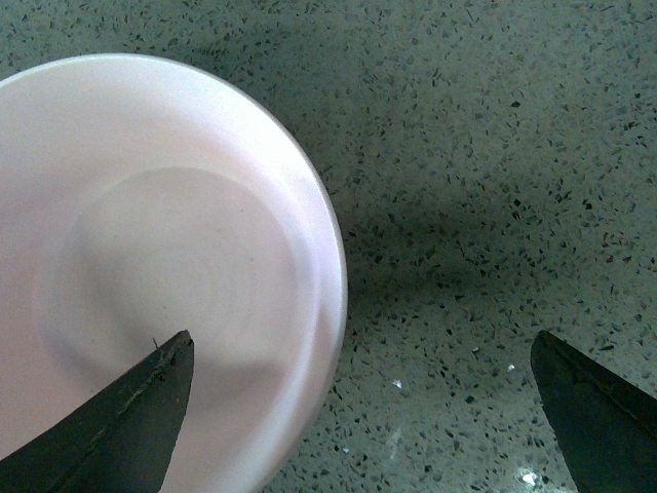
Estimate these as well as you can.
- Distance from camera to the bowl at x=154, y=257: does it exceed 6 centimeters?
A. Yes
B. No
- A. Yes
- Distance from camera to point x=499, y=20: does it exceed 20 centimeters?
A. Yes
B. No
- B. No
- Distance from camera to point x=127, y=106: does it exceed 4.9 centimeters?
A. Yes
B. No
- A. Yes
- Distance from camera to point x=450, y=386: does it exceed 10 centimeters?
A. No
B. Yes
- B. Yes
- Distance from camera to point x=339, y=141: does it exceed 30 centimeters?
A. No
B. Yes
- A. No
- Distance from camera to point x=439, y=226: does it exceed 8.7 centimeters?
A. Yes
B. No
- A. Yes
